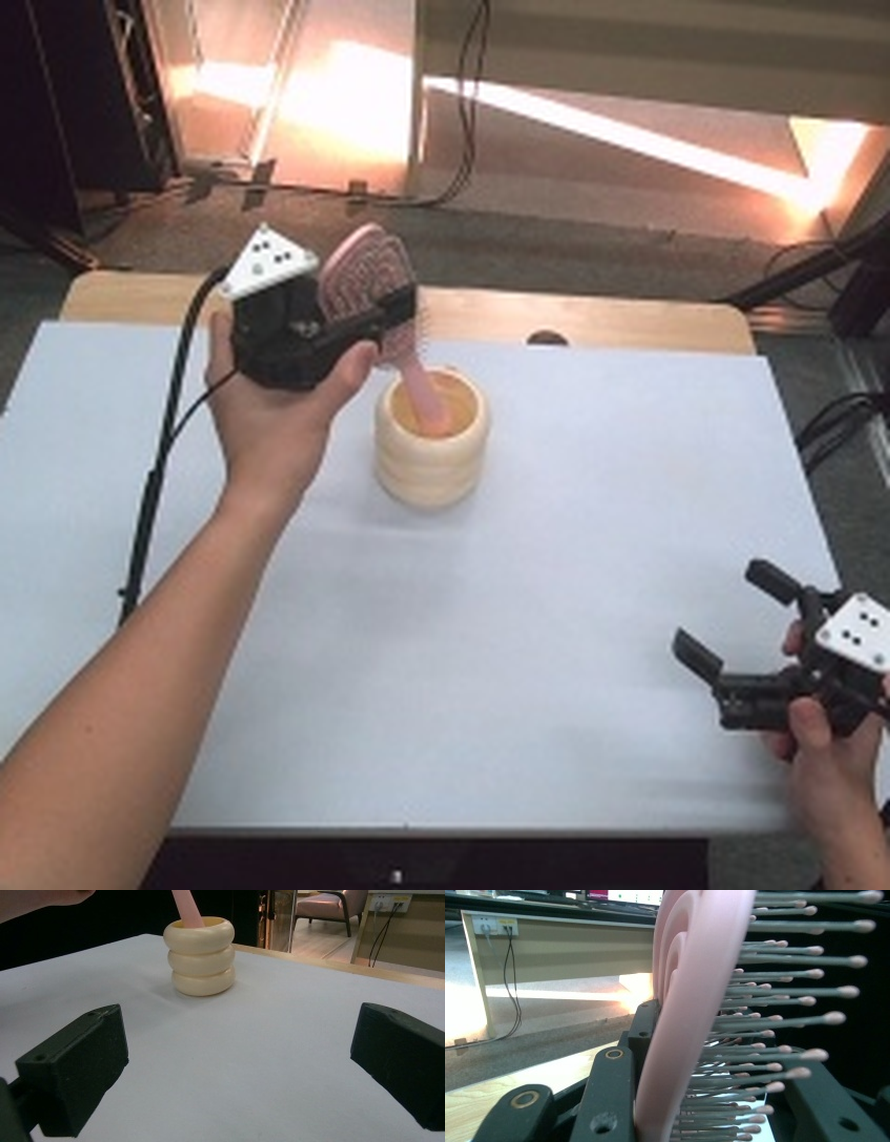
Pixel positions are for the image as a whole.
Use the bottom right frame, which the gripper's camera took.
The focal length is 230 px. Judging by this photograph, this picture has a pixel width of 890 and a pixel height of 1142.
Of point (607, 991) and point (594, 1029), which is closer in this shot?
point (594, 1029)

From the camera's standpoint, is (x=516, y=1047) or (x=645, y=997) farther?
(x=645, y=997)

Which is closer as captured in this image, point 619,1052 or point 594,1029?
point 619,1052

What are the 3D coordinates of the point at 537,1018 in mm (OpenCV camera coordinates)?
(-887, 17, 1551)

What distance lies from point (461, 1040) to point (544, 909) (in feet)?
3.112

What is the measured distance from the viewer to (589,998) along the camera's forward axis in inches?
75.03

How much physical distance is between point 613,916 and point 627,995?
1.080 m

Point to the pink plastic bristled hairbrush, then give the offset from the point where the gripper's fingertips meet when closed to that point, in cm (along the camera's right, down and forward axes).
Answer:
(697,1020), offset (-0.4, -0.1, -6.6)

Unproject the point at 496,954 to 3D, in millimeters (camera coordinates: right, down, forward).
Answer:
(-865, -312, 1145)

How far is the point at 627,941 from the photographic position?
1.558 meters

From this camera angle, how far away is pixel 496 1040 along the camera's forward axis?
1311 mm

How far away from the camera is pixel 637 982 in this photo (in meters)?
1.991

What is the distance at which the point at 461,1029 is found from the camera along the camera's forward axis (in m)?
1.327

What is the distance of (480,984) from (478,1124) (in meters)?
1.213

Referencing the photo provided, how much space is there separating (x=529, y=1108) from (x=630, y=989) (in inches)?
82.24

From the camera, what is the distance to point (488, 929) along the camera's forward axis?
1078 mm

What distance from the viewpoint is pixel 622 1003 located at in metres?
1.940

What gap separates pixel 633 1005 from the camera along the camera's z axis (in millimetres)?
1953
